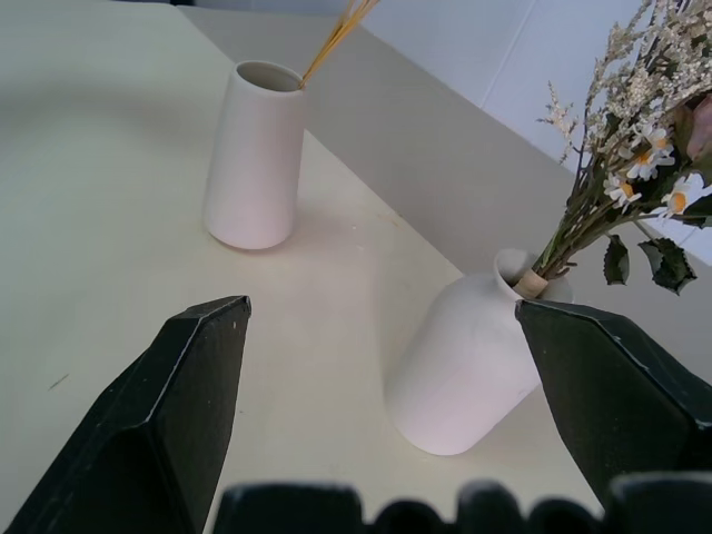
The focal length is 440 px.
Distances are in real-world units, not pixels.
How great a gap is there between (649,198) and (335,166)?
1.264ft

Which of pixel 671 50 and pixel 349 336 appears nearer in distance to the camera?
pixel 671 50

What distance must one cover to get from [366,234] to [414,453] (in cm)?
22.7

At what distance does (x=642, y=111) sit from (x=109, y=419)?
0.210 meters

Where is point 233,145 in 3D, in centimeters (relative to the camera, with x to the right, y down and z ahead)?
(-8.6, -8.9, 32.3)

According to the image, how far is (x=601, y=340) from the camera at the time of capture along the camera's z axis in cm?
7.4

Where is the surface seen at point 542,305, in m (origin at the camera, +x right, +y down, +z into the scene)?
(0.041, 0.008, 0.094)

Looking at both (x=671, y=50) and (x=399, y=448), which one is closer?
(x=671, y=50)

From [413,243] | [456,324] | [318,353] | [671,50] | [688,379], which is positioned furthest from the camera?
[413,243]

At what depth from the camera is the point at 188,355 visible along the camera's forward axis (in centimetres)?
6.8

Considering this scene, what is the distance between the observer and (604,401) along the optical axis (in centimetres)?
7.3

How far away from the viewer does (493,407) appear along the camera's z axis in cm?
25.3

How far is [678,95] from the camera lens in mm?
169

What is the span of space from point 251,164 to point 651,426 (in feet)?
0.999

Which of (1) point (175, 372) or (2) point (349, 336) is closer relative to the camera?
(1) point (175, 372)

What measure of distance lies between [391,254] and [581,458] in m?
0.364

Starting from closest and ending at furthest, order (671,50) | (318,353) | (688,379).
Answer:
(688,379) < (671,50) < (318,353)

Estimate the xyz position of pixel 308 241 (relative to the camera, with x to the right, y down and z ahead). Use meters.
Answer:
(-0.039, -0.023, 0.416)

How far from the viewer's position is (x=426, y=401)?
0.891ft

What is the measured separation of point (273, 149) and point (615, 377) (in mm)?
289

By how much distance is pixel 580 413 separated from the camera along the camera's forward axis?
3.14 inches

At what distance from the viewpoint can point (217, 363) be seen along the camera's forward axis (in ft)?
0.266

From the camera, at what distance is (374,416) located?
303 millimetres
